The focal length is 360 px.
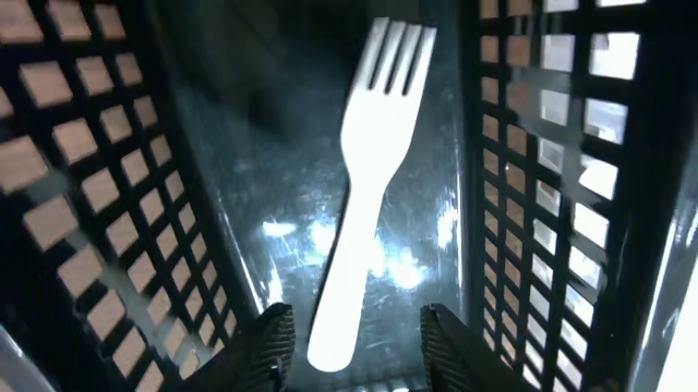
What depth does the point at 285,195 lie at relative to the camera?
0.14 m

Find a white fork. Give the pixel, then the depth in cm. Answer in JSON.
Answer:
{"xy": [366, 186], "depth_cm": 13.8}

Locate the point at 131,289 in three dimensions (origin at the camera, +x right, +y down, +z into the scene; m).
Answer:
(-0.056, 0.023, 0.089)

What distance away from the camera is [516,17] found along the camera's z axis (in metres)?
0.09

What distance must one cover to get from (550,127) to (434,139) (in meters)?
0.05

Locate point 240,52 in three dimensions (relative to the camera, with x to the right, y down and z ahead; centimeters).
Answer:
(-3.6, -4.8, 11.6)

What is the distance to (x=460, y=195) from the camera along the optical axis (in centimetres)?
14.5

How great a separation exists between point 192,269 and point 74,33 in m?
0.07

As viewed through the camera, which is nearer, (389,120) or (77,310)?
(77,310)

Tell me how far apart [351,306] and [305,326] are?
0.96 inches

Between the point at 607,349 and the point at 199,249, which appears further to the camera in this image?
the point at 199,249

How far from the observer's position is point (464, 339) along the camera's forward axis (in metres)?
0.07

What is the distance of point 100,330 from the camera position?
0.08 metres

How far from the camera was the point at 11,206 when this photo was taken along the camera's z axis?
63 mm

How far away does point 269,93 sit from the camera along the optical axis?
0.12m

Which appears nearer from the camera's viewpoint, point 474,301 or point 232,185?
point 232,185

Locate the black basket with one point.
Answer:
(98, 196)

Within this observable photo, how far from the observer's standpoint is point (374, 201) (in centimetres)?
14.2

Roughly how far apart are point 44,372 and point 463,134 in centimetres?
13.3
